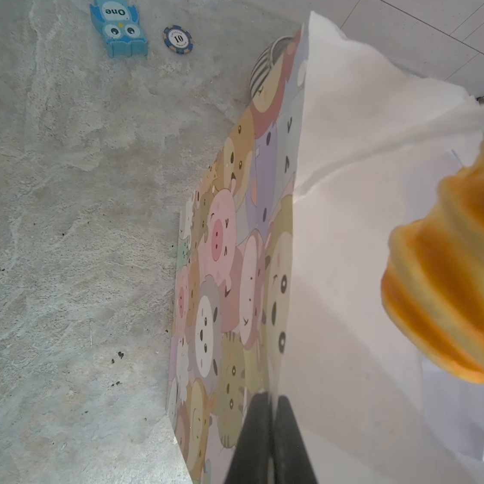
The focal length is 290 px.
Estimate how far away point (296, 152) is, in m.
0.08
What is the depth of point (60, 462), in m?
0.26
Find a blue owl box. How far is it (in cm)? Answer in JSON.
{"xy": [113, 14], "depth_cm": 35.0}
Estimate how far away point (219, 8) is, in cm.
43.6
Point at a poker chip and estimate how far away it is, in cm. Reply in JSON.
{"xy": [176, 36], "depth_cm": 39.6}
